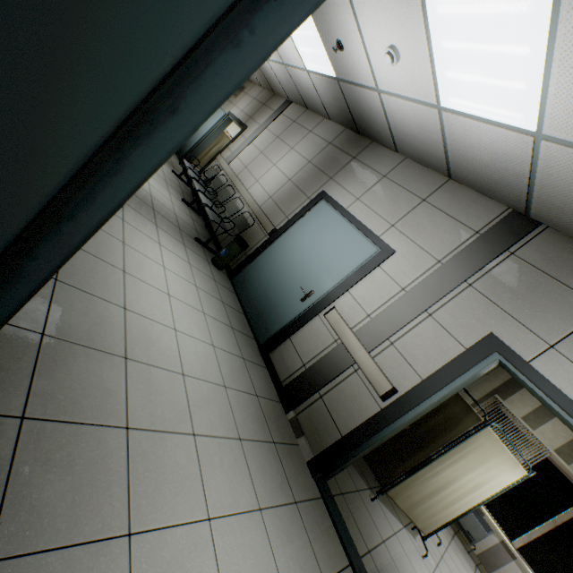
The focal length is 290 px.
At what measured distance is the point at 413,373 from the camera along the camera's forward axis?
2811 mm

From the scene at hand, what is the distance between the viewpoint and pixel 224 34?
448 millimetres

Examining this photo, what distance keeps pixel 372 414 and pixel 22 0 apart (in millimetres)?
3191

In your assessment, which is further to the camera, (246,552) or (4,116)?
(246,552)

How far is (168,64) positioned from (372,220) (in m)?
3.82

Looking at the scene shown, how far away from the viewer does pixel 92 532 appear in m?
1.19

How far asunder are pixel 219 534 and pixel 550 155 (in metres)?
3.48

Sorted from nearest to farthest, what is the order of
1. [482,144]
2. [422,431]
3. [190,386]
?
[190,386] < [482,144] < [422,431]

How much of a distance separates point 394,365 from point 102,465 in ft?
8.29

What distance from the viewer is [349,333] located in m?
3.31

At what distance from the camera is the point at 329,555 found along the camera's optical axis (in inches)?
89.6

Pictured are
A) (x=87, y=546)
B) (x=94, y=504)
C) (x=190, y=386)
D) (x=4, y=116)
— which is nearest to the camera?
(x=4, y=116)

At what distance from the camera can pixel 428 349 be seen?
9.31ft

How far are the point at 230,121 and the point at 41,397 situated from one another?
931 centimetres

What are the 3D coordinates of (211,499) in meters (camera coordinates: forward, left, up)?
(1.76, 0.46, -1.30)

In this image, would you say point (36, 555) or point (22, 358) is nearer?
point (36, 555)

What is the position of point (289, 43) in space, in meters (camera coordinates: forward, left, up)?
(4.69, -0.05, 3.98)

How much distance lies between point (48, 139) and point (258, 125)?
7.88 metres

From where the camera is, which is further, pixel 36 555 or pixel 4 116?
pixel 36 555

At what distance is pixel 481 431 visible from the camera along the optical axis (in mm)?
3482

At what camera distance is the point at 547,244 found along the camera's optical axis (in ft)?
8.87

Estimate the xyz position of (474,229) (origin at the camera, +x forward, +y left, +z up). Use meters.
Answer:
(3.13, -2.06, 0.62)

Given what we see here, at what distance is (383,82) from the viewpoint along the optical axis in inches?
131
